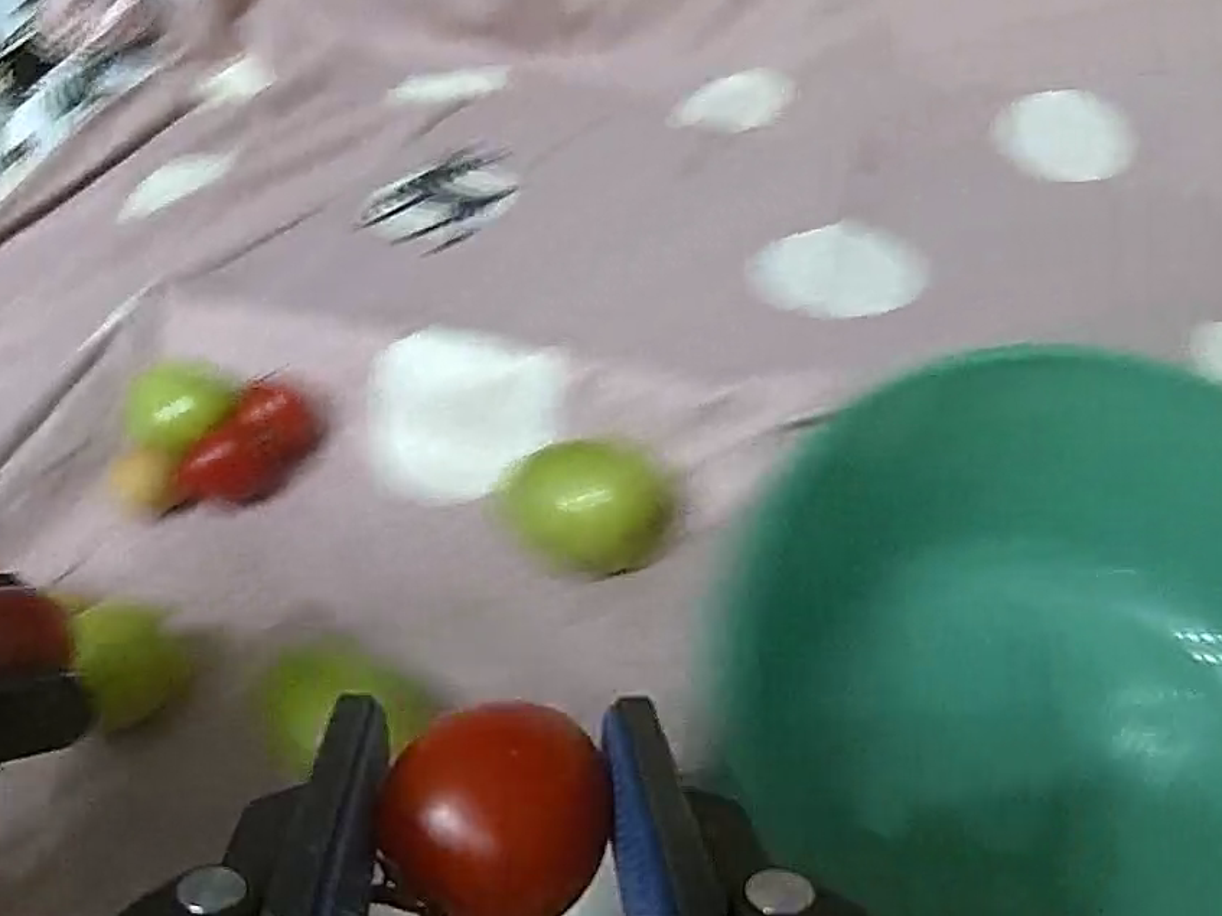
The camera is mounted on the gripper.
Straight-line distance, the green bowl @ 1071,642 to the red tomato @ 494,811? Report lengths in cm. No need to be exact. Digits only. 19
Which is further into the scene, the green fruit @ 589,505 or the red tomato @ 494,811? green fruit
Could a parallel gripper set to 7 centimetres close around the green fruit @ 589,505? Yes
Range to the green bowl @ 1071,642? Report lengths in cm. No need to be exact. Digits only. 20
